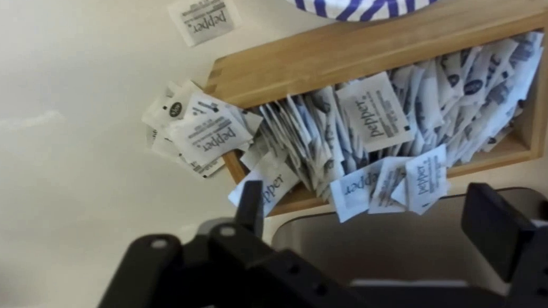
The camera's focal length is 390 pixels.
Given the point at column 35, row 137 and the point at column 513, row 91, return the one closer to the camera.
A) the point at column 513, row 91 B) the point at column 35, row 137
A
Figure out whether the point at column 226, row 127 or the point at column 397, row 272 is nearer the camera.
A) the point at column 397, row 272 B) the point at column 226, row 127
B
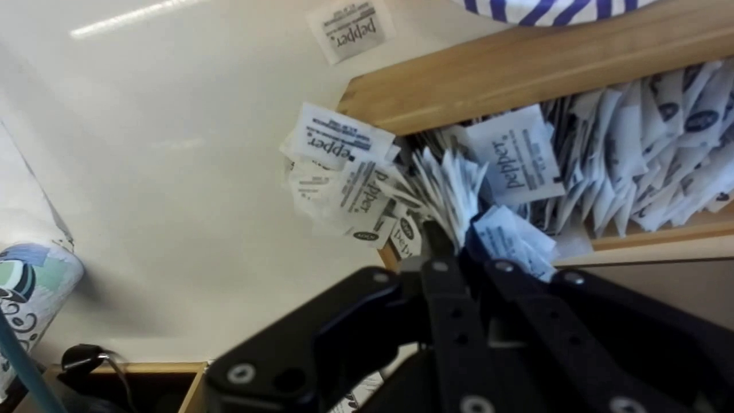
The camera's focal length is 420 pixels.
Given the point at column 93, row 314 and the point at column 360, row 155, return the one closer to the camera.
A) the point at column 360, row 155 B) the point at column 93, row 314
A
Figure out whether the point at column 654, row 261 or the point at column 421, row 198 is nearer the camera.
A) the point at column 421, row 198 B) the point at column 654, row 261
A
